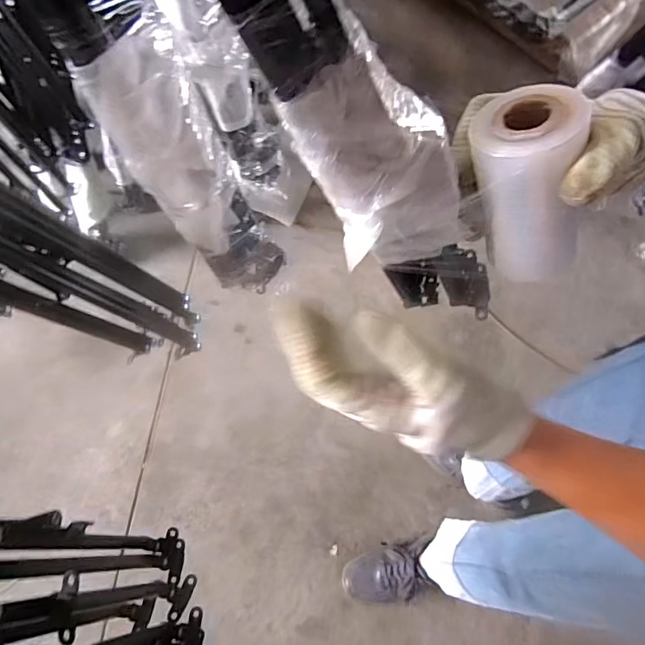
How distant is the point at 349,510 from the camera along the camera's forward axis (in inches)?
40.41

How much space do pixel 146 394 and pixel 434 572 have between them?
2.306 ft

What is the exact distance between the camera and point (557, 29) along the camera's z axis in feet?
5.082

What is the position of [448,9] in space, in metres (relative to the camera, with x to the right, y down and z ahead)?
(0.484, -1.205, 1.798)

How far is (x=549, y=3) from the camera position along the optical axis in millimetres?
1641

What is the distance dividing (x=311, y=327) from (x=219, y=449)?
2.764 feet

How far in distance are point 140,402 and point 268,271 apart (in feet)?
2.352

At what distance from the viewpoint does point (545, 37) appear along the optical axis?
155.2 cm

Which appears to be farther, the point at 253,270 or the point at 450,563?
the point at 450,563

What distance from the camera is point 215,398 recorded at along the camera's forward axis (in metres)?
1.070

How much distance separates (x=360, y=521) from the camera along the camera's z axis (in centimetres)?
101.6

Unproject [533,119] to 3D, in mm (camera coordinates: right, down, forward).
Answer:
(106, -102, 235)

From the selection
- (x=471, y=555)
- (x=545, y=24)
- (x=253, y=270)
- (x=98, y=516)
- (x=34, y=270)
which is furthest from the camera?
(x=545, y=24)

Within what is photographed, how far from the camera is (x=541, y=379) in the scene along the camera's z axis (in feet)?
3.762

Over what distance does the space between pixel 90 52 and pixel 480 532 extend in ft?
2.548

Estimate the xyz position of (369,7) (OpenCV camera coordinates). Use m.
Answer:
(0.168, -1.133, 1.678)

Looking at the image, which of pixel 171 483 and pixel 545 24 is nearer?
pixel 171 483

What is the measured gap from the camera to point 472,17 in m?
1.786

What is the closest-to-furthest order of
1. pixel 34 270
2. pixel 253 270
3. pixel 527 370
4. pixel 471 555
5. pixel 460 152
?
pixel 460 152, pixel 34 270, pixel 253 270, pixel 471 555, pixel 527 370

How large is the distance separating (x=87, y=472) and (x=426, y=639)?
2.540 feet

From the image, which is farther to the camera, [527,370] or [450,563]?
[527,370]

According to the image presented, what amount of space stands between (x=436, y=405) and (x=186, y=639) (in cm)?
27.9

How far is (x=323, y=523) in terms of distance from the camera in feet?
3.279
